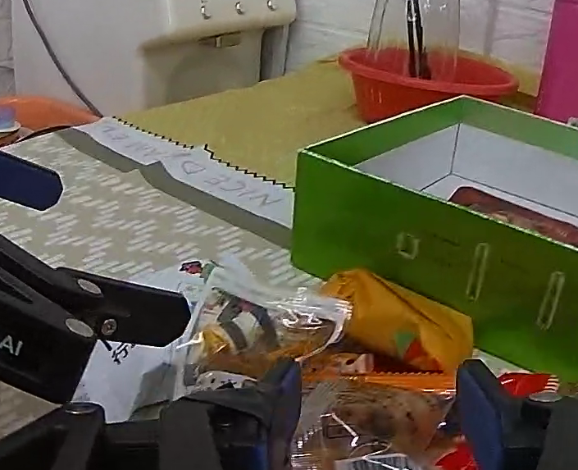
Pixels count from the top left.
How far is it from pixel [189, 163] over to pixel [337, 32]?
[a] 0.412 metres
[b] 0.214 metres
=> [a]
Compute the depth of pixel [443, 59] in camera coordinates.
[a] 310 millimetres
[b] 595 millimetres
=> [b]
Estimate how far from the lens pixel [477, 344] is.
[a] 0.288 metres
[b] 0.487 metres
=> [a]
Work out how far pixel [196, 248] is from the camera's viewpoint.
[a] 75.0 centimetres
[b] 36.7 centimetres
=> [b]
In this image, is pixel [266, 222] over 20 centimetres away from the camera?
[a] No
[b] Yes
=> [b]
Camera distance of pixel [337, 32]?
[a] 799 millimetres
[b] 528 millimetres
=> [a]
